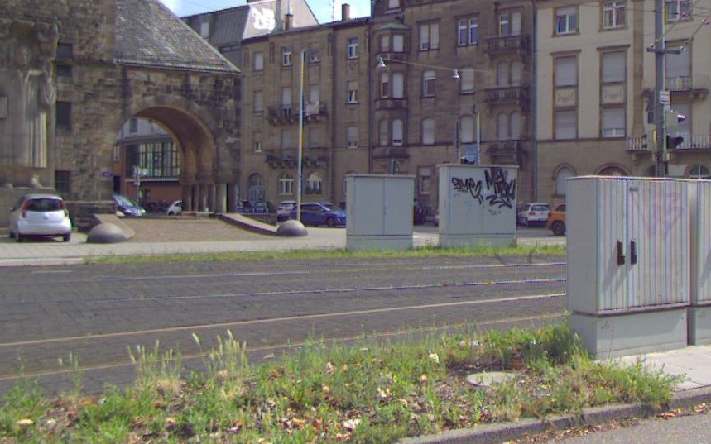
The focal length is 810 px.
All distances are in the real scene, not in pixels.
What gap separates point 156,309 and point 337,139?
60010 millimetres

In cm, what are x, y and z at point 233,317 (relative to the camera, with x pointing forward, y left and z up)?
(878, 126, -96)

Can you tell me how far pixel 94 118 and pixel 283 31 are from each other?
129 ft

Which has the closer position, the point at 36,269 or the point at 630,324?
the point at 630,324

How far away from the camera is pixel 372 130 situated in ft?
216

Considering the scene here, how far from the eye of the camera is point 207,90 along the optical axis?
120ft

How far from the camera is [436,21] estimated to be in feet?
203

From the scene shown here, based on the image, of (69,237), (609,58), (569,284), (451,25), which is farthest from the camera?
(451,25)

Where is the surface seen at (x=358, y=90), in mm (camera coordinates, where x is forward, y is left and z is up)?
(66944, -387, 10413)

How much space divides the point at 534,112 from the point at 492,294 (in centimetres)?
4838

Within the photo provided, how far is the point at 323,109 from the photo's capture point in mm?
68950

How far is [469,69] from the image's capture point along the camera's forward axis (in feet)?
198

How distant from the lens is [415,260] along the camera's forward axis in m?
15.7

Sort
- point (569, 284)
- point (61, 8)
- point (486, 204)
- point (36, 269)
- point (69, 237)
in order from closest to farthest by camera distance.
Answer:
point (569, 284)
point (36, 269)
point (486, 204)
point (69, 237)
point (61, 8)

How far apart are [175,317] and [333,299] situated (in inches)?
83.4

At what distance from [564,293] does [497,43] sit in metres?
52.9

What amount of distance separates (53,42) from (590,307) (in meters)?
37.4

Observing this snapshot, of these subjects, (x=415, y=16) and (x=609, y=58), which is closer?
(x=609, y=58)

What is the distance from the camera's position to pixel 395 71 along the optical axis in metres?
64.2

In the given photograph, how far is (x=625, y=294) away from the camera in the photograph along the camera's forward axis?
6.63 meters

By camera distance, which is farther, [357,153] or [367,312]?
[357,153]

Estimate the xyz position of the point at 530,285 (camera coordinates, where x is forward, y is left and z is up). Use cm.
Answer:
(1145, -250, -87)

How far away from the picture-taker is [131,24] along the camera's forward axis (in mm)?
36461
